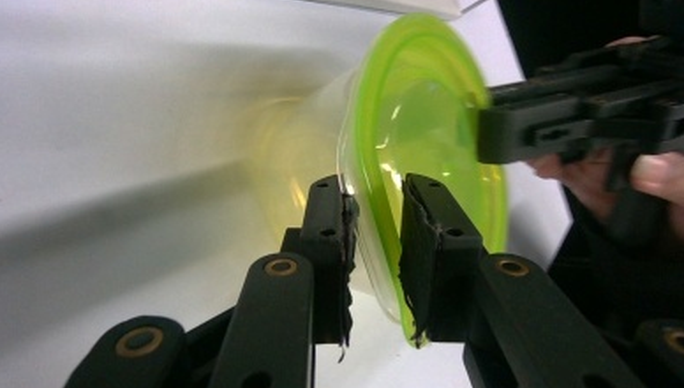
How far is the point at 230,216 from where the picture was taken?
0.136 m

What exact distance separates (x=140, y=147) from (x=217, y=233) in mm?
37

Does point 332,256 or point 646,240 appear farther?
point 646,240

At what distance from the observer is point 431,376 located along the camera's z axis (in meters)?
0.198

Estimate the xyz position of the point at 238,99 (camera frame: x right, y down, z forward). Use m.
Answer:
(-0.041, -0.037, 0.150)

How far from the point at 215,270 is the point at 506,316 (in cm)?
9.7

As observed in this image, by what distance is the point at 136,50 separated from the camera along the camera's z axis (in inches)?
4.91

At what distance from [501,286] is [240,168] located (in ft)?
0.348

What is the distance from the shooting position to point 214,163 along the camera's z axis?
0.136 meters

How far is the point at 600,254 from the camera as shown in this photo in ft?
0.804

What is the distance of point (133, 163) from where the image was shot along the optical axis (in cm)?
11.6

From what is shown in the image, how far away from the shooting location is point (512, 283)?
2.56 inches

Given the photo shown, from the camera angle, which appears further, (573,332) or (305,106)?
(305,106)

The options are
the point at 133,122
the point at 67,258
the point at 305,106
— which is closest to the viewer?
the point at 67,258

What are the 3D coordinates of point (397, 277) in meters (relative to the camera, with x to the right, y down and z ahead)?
(0.013, 0.020, 0.093)

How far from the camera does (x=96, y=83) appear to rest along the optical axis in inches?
4.45

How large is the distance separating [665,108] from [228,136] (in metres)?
0.166

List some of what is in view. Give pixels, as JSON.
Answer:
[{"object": "bowl", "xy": [423, 134]}]
